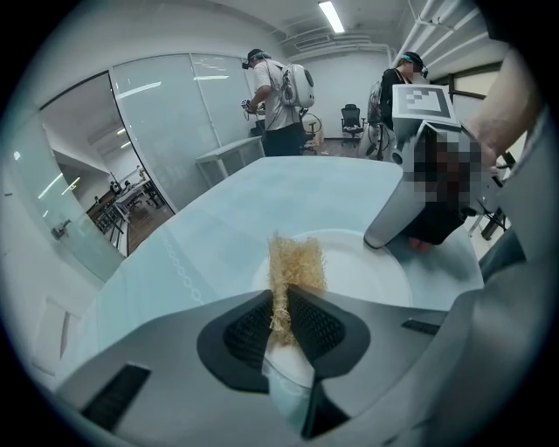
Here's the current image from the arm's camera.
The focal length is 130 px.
Next, the distance between the surface at (305, 206) and the plate at (368, 274). Answer in inches. Just the number. Answer: 5.6
What's the camera's distance to the plate at (368, 274), in inches? Just the number. Answer: 4.7
Measure the straight-line distance from the surface at (191, 213) to the surface at (217, 266). Answer in inches. Just the number. Answer: 7.5
camera to the surface at (217, 266) distance pls
Answer in inches. Just the number. Answer: 6.4
From the camera's point of view, which is nearer: the surface at (191, 213) or the surface at (364, 263)? Answer: surface at (364, 263)
